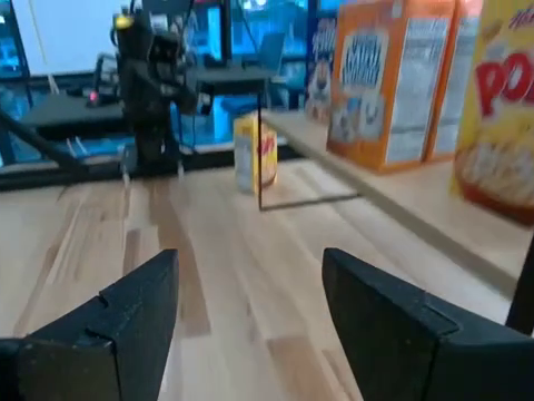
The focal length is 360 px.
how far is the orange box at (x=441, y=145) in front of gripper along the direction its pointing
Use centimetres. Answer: 18.3
